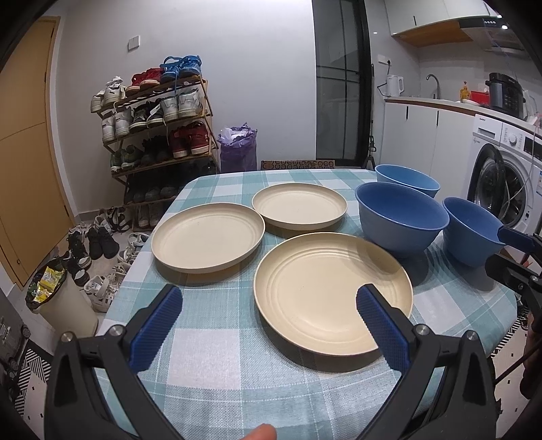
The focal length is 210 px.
Measured from the camera, the checked tablecloth at 203,342 is 0.192 metres away.
The photo places the point at 401,255 at a depth of 0.263 metres.
Measured point to point, the checked tablecloth at 203,342 and the point at 320,72 are 2.116 metres apart.
The point at 282,320 lies at a distance from the point at 309,241 of about 0.136 metres.
The depth of the point at 429,170 is 1.246 metres.
The camera sees the point at 309,241 at a depth of 0.309 metres.
Between the point at 320,72 and the point at 281,129, the one more in the foreground is the point at 281,129.
The point at 376,61 is at a depth of 1.395 metres.
